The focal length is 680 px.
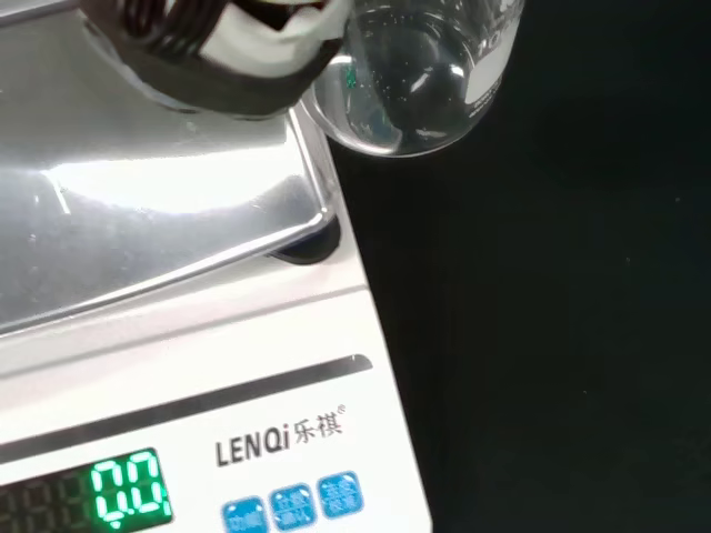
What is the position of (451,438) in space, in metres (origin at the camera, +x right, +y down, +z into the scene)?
(0.036, 0.066, 0.262)

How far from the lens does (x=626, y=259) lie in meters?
0.291

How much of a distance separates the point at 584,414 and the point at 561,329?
0.035 meters

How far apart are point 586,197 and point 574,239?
21 mm

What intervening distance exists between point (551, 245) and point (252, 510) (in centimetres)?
16.4

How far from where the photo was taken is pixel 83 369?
22.9cm

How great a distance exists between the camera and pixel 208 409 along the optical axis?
226mm

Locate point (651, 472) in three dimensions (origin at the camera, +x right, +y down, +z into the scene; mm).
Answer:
(109, 76, 254)

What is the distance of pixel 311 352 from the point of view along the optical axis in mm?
232

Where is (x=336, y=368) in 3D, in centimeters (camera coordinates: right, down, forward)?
(-0.8, 3.4, 23.1)

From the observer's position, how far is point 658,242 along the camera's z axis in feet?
0.963

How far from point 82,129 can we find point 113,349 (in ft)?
0.252

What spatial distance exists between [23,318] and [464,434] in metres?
0.162

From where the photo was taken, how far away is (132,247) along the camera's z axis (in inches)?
9.00

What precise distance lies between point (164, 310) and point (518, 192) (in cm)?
16.1

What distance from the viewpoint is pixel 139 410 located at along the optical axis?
0.225 meters

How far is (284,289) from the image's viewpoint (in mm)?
239

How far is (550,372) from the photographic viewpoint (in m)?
0.272
